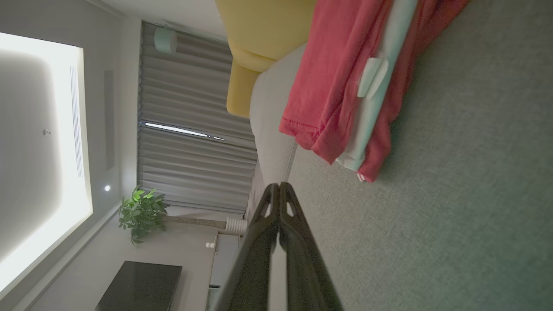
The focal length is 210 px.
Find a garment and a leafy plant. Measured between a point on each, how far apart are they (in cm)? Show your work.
Garment: pixel (373, 87), depth ≈ 14.1 cm
Leafy plant: pixel (143, 212), depth ≈ 311.0 cm
Difference across the image ≈ 213.9 cm
Depth difference = 311.0 − 14.1 = 296.9 cm
Total distance = √(difference across the image² + depth difference²) = √(213.9² + 296.9²) = 365.9 cm
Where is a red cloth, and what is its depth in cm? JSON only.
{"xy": [436, 12], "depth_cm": 12.8}
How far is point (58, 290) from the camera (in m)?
2.200
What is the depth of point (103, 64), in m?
2.723
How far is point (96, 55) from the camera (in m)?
2.577
